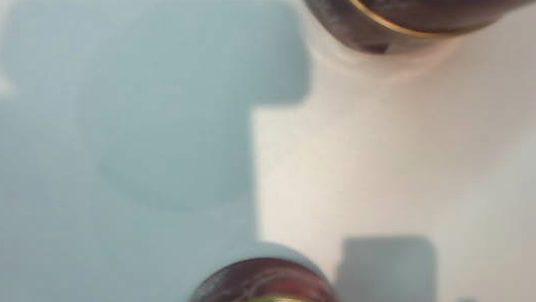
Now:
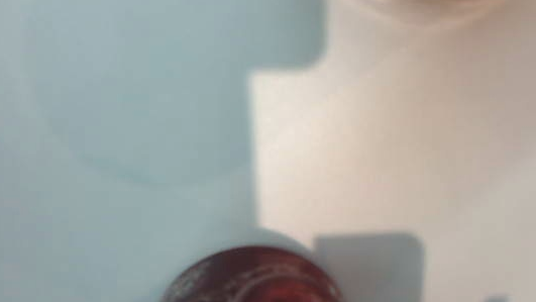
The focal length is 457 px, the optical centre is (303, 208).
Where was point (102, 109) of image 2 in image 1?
[137, 151]
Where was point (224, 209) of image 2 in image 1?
[234, 228]
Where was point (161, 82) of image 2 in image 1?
[182, 128]
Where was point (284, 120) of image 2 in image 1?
[279, 154]
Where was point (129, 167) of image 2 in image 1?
[158, 196]
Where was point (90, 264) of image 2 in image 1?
[125, 276]
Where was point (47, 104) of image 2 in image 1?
[95, 149]
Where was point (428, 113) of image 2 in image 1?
[395, 145]
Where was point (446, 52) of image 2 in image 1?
[406, 96]
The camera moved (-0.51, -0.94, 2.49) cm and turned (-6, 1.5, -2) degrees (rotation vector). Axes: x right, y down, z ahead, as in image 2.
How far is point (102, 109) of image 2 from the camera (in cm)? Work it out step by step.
Match in image 1: (137, 151)
Lens distortion: small
With the camera's turn undone = (137, 151) rotated by (6, -1.5, 2) degrees = (123, 95)
Parallax in x = 123 - 102 = 21 px
Pixels from centre = 123 - 303 = -180 px
Depth = (focal length × move right - pixels from centre × move ahead) / parallax = (457 × (-0.51) - (-180) × 2.49) / 21 = (-233.07 - (-448.2)) / 21 = 215.13 / 21 = 10.2 cm
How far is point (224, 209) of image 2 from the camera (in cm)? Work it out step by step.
Match in image 1: (234, 228)
Lens distortion: small
With the camera's turn undone = (234, 228) rotated by (6, -1.5, 2) degrees = (222, 177)
Parallax in y = 177 - 209 = -32 px
Pixels from centre = 177 - 208 = -31 px
Depth = (focal length × move down - pixels from centre × move ahead) / parallax = (457 × (-0.94) - (-31) × 2.49) / (-32) = (-429.58 - (-77.19)) / (-32) = -352.39 / (-32) = 11.0 cm
